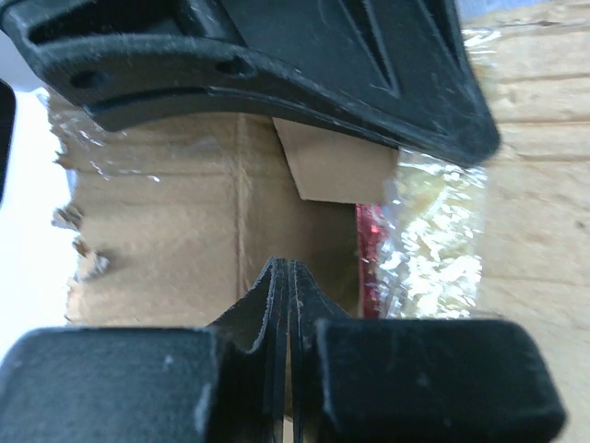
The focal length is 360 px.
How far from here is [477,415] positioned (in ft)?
0.097

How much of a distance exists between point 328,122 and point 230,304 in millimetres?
104

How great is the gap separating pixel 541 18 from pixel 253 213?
0.426ft

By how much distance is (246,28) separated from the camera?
0.297 ft

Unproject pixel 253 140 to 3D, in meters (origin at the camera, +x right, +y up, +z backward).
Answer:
(-0.020, 0.039, -0.172)

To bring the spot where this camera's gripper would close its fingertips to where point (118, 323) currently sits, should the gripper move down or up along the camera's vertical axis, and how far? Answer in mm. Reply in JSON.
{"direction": "down", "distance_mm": 24}

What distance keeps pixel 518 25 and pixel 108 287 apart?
177 mm

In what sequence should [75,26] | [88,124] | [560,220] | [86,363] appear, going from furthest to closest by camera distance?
[88,124]
[560,220]
[75,26]
[86,363]

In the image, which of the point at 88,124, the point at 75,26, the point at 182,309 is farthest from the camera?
the point at 182,309

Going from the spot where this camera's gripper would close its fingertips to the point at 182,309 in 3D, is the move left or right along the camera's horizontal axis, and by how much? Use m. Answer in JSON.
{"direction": "left", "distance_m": 0.048}

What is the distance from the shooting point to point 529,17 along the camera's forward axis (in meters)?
0.111

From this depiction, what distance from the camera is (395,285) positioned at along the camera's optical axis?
5.30 inches

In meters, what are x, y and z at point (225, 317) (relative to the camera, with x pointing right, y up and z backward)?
(-0.017, -0.023, -0.087)

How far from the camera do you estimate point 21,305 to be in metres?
0.542

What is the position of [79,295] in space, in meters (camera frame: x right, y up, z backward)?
(-0.089, -0.030, -0.147)

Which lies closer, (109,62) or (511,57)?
(109,62)

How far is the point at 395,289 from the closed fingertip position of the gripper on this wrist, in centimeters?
4.3

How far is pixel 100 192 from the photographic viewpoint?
149 mm

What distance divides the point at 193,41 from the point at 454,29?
0.074 m

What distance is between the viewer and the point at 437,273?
126mm

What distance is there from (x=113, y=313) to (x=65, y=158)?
66 mm

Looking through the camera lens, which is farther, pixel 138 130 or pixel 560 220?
pixel 138 130

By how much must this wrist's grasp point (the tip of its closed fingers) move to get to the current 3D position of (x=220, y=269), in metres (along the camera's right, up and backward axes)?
(-0.032, -0.003, -0.021)

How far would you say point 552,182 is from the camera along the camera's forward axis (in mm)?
110

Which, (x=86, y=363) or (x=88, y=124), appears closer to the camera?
(x=86, y=363)

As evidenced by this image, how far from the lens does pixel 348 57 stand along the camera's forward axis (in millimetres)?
98

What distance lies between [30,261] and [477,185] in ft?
2.157
